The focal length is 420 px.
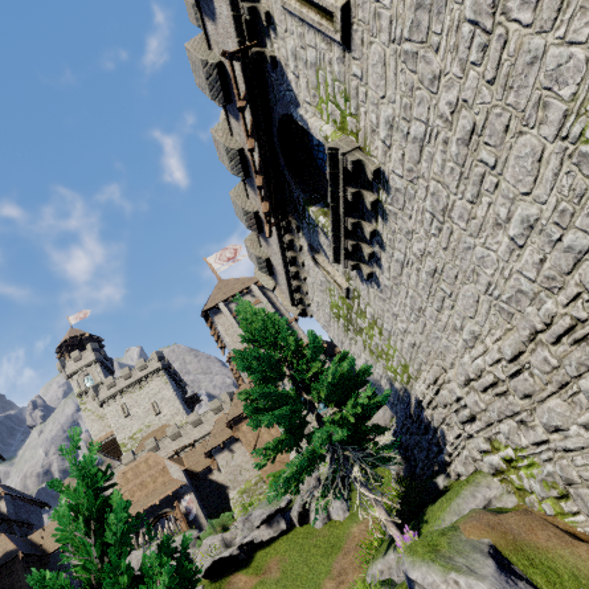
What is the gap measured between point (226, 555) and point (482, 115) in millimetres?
20485

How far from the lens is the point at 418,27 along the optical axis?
22.8 ft

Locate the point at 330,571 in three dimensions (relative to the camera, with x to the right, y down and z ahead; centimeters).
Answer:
(148, 1129, 1633)

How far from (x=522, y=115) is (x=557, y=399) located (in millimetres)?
4915

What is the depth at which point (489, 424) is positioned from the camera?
9.47 m

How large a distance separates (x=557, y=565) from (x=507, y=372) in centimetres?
343

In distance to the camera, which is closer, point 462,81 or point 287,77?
point 462,81

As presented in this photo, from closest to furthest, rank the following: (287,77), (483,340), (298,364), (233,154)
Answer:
(483,340) → (287,77) → (298,364) → (233,154)

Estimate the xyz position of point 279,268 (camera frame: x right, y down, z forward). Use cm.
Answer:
(-63, -118, 2031)

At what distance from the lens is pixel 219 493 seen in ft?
123

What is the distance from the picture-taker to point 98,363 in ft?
232

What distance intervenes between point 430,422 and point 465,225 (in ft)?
24.0

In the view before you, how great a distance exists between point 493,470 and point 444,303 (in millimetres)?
4338

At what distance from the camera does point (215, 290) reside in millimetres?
42075

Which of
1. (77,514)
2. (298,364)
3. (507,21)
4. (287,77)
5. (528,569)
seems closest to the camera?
(77,514)

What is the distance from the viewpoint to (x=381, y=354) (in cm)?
1530

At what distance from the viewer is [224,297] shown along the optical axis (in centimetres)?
3928

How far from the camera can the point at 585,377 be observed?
6639 millimetres

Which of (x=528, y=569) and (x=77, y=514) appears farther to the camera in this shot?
(x=528, y=569)

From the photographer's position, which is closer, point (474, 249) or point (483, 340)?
point (474, 249)

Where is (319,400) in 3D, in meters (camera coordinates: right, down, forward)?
(0.85, 3.50, 13.57)

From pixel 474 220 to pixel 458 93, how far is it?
85.9 inches

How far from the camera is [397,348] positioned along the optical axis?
45.2 feet
